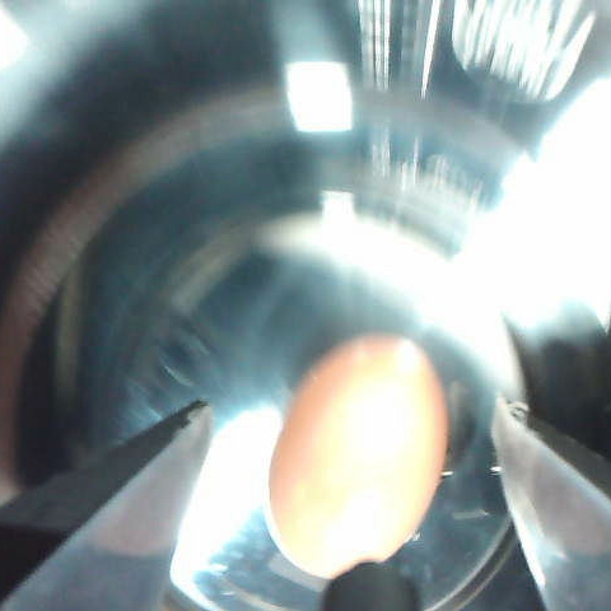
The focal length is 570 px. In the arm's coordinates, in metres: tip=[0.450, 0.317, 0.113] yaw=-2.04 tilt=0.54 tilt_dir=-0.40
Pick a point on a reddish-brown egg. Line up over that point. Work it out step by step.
Reddish-brown egg: at (357, 452)
Spot straight below the gripper: (365, 411)
Offset right in the picture ~ -0.002 m
Offset up in the picture ~ -0.011 m
Picture right, in the arm's axes = (cos(yaw), sin(yaw)) = (cos(-2.04), sin(-2.04)) = (-0.452, -0.892)
Picture up, in the arm's axes = (-sin(yaw), cos(yaw)) = (0.892, -0.452)
Move = offset right * picture right + offset up * picture up = -0.002 * (-0.452, -0.892) + (-0.011) * (0.892, -0.452) = (-0.009, 0.007) m
Goal = tip + move = (0.450, 0.317) + (-0.009, 0.007) = (0.441, 0.324) m
Distance to move = sqrt((-0.009)**2 + 0.007**2) = 0.011 m
Lined up already (within 0.02 m)? 0.011 < 0.02, so yes
